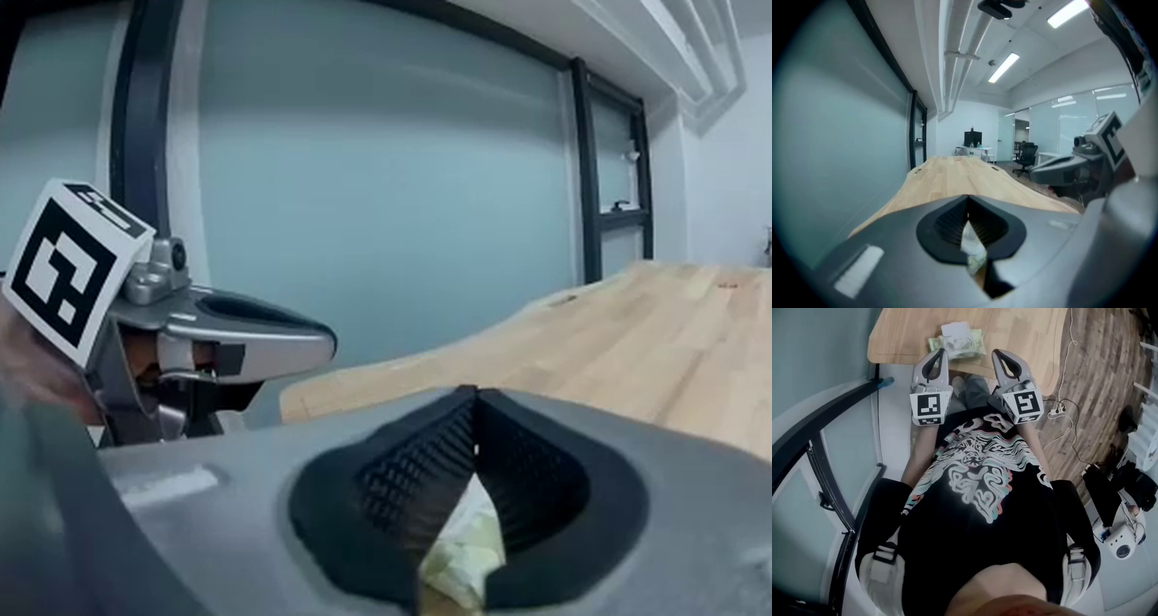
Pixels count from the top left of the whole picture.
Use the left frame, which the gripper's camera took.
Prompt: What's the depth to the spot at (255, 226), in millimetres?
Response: That's 770 millimetres.

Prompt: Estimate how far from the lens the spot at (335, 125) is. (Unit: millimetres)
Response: It's 764 millimetres away.

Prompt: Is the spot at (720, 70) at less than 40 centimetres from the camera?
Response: Nope.

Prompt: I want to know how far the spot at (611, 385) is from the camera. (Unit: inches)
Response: Roughly 13.6 inches.

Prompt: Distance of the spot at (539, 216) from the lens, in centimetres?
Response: 113.3 centimetres.

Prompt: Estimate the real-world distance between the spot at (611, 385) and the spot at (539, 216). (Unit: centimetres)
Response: They're about 101.1 centimetres apart.

